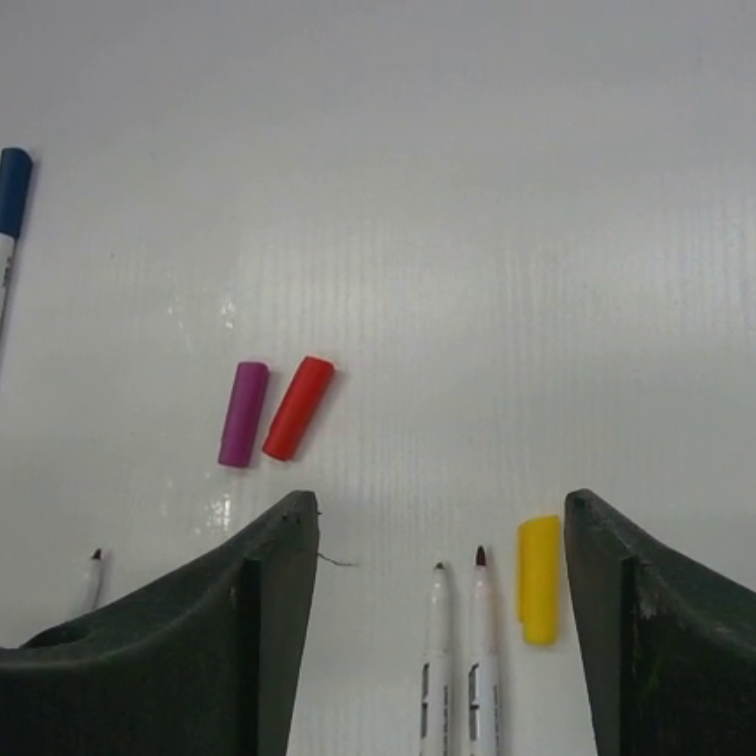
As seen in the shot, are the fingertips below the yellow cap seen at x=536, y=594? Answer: no
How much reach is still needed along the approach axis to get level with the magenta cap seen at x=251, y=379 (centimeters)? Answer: 10.2 centimeters
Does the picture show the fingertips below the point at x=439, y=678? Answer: no
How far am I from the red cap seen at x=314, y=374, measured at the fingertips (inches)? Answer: 4.9 inches
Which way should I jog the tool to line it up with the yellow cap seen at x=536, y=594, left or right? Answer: right
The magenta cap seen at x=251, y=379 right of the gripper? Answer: no
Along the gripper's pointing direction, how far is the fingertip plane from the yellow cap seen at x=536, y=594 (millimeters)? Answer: 18 millimeters
